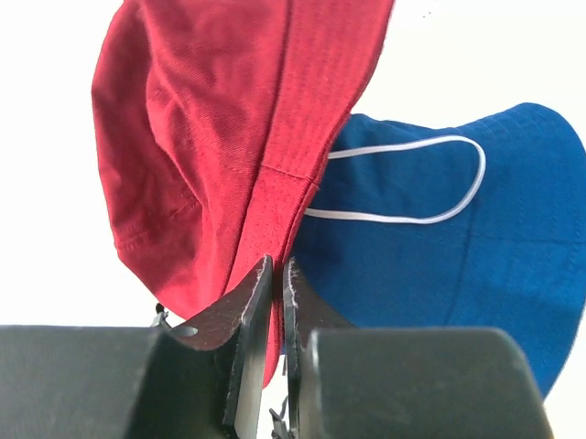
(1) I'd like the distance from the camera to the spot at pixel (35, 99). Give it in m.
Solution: 0.734 m
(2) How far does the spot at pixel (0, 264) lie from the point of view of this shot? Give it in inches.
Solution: 29.5 in
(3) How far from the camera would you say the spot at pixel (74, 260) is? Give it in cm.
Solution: 82.2 cm
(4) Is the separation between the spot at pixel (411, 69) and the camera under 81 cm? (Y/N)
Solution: Y
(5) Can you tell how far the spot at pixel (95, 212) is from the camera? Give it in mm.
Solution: 819 mm
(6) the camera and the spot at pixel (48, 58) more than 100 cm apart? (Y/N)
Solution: N
